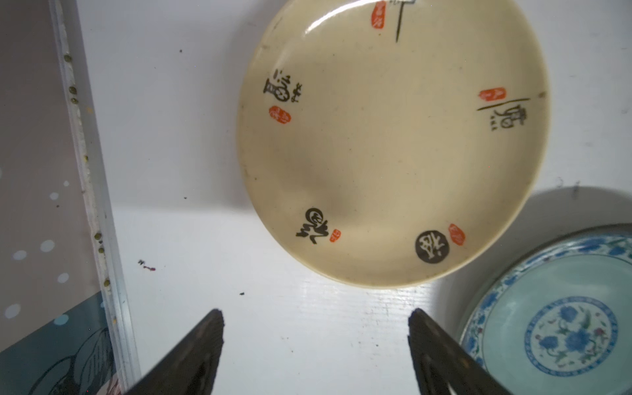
the cream plate at pixel (393, 144) distance from lens (cm): 12.7
depth to the teal-patterned plate at pixel (554, 325) (cm): 13.7
the spot at pixel (190, 293) observed depth (cm): 15.2
depth margin the spot at pixel (122, 137) over the spot at pixel (545, 139) (cm): 3.1
